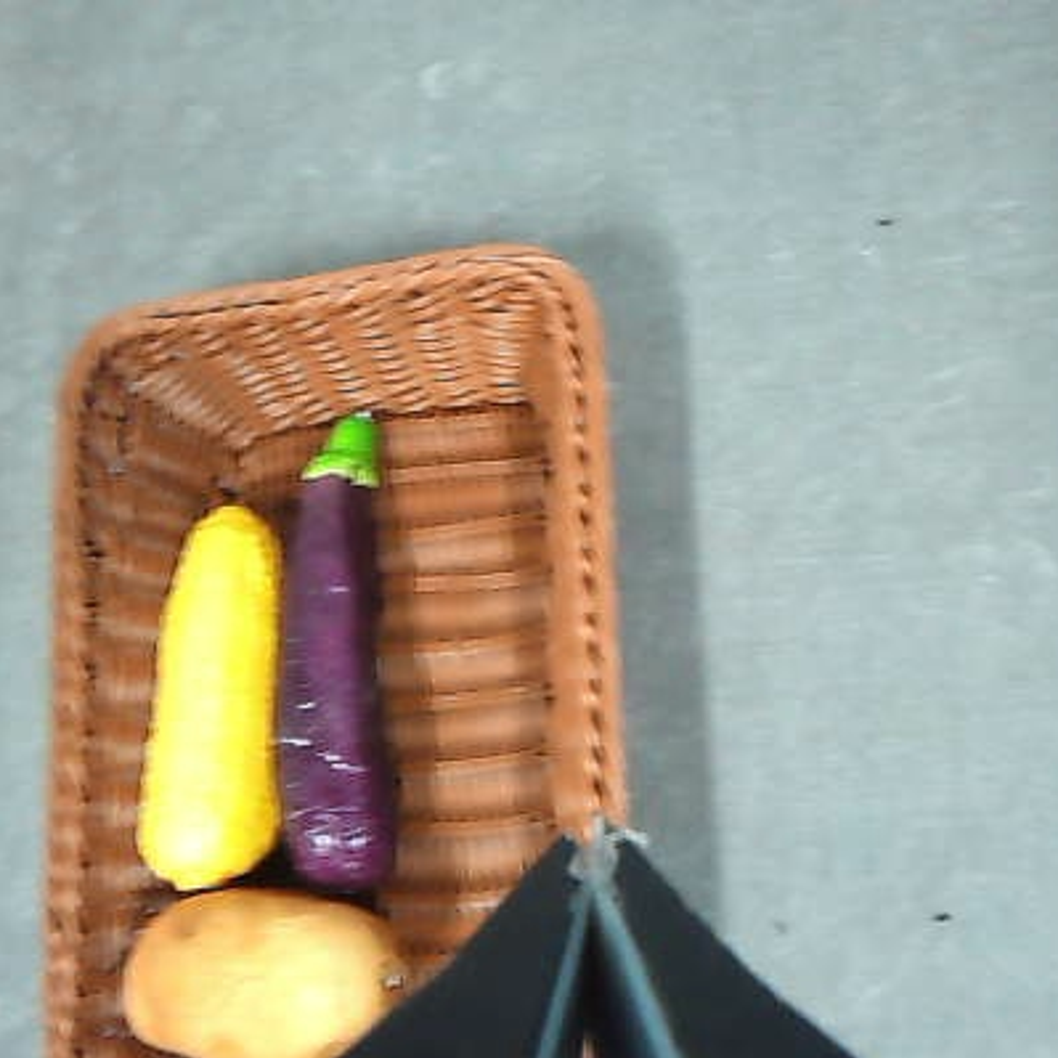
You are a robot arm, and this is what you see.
**Question:** Find the true width of the long yellow vegetable near (x=216, y=696).
A) 0.119m
B) 0.070m
C) 0.202m
D) 0.041m
**Answer:** D

**Question:** What's the real length of the long yellow vegetable near (x=216, y=696), longest dimension?
A) 0.206m
B) 0.125m
C) 0.047m
D) 0.076m
**Answer:** B

**Question:** distance from camera to the orange-brown potato near (x=263, y=974)?
A) 0.618m
B) 0.362m
**Answer:** B

**Question:** Please tell me the depth of the basket near (x=558, y=529) as seen from the camera.
A) 0.405m
B) 1.167m
C) 0.688m
D) 1.979m
**Answer:** A

**Question:** From where this photo was taken, how far away is the dark purple eggplant near (x=332, y=680)?
A) 0.636m
B) 0.394m
**Answer:** B

**Question:** How far is the dark purple eggplant near (x=332, y=680) located from the long yellow vegetable near (x=216, y=696)?
A) 0.024m
B) 0.040m
C) 0.015m
**Answer:** B

